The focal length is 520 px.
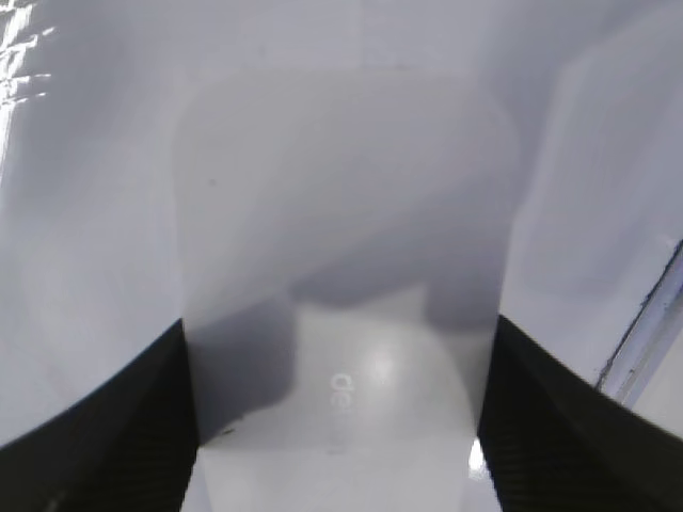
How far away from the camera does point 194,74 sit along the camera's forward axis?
20.3 cm

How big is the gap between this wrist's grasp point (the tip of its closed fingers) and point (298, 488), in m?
0.034

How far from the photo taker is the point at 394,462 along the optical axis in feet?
0.394

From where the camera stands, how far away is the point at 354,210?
9.7 cm

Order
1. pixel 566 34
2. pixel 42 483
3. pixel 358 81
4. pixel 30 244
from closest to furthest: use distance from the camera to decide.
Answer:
pixel 42 483
pixel 358 81
pixel 566 34
pixel 30 244

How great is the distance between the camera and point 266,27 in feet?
0.649

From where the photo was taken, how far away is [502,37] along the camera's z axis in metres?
0.196

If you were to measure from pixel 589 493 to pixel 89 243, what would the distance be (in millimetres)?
214

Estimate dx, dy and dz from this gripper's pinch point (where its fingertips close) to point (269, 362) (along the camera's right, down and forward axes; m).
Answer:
(-0.014, 0.000, -0.015)

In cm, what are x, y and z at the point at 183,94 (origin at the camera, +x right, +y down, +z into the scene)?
(-6.3, -5.6, 20.5)

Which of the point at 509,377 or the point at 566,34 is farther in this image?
the point at 566,34

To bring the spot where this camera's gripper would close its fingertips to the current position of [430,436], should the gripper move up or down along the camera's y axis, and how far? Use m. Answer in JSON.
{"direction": "down", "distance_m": 0.019}

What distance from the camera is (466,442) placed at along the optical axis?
11.9 centimetres

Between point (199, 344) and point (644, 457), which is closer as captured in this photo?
point (644, 457)

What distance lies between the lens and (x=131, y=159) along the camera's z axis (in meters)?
0.213

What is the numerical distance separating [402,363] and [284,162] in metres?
0.047

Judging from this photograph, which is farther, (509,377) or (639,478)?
(509,377)

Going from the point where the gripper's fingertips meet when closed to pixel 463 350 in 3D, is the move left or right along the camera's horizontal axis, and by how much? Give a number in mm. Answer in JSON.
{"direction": "right", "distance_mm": 26}

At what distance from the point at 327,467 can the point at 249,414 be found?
2.3 centimetres

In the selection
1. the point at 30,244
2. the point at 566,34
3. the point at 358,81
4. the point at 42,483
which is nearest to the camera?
the point at 42,483

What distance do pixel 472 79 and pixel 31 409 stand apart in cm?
25.1

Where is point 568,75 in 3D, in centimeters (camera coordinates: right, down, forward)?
(8.4, -6.1, 19.8)

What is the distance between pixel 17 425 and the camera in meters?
0.256

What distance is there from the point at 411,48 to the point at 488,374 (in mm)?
135

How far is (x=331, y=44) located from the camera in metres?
0.199

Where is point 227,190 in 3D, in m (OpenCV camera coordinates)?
(-0.021, -0.008, 0.095)

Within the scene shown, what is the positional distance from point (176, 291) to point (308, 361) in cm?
14.3
